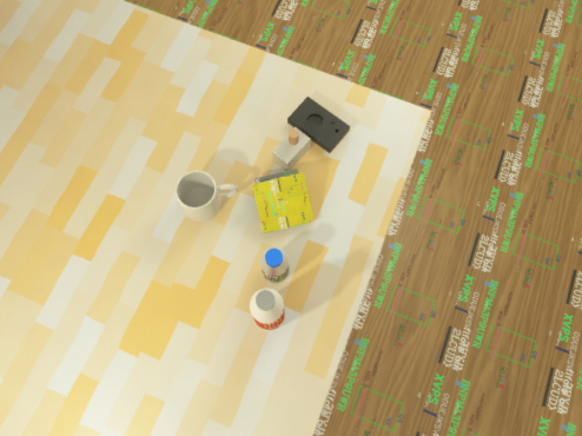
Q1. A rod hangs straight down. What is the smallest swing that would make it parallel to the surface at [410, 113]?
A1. 90 deg

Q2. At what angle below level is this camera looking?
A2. 73 deg

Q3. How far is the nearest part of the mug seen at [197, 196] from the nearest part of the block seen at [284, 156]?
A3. 9.6 cm

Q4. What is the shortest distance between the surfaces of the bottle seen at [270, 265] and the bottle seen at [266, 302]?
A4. 3.0 cm

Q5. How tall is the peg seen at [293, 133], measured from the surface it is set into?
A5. 3.3 cm

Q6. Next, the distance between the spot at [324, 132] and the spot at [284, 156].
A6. 10.1 cm

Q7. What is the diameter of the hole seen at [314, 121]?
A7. 3.2 cm

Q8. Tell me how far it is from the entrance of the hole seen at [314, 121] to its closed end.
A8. 0.9 cm

